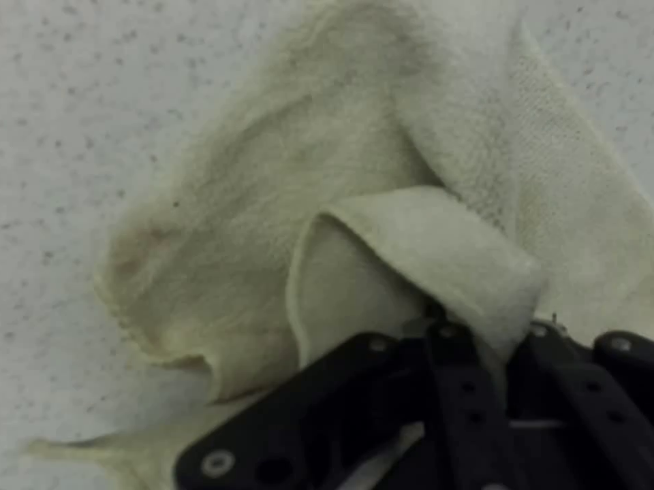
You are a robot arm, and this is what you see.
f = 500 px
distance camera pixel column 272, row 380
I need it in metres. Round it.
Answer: Approx. 0.17 metres
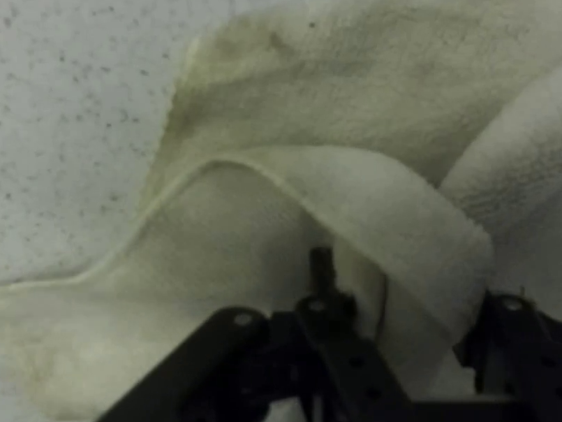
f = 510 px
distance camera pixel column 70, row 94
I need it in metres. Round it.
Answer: Approx. 0.15 metres
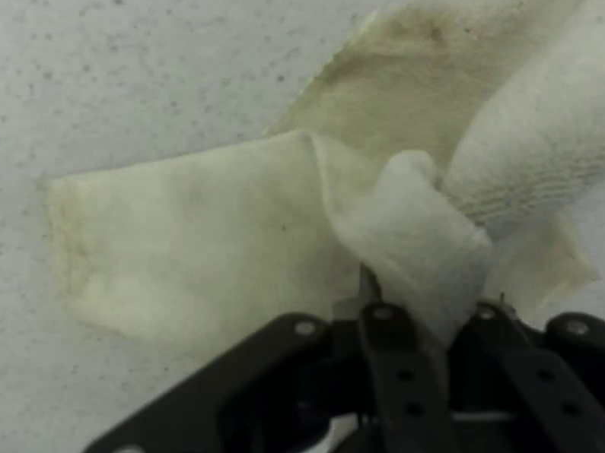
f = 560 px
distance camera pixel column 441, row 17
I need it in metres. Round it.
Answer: Approx. 0.18 metres
